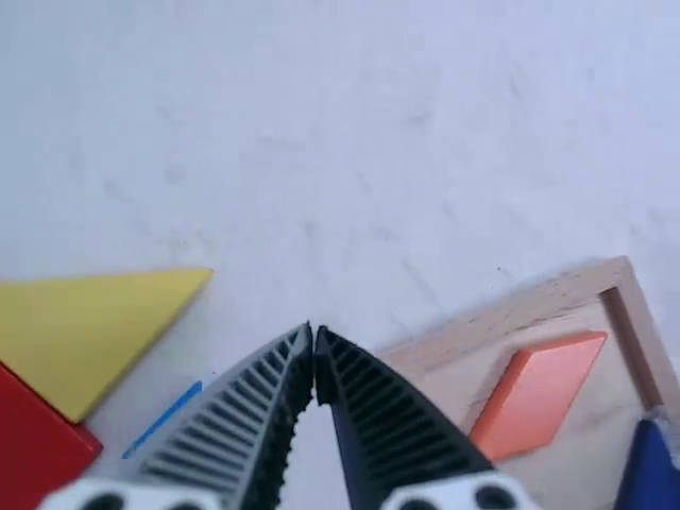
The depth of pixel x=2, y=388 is 6 inches.
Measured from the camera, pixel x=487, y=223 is 8 inches away.
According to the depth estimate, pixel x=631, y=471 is 7 inches from the camera.
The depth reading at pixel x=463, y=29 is 8 inches.
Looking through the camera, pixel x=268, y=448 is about 3 inches away.
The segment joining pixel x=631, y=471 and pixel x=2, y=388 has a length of 9 inches.
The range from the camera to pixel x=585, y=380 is 7 inches.
